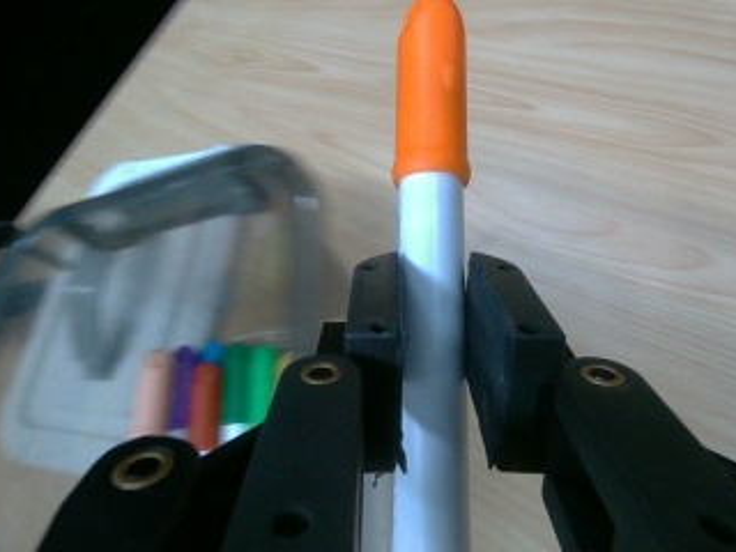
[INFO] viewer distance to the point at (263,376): 0.277 m.
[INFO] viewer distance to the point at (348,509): 0.050 m.
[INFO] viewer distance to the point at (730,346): 0.208 m.
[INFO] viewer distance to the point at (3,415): 0.374 m.
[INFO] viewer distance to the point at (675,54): 0.271 m.
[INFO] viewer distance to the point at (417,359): 0.093 m.
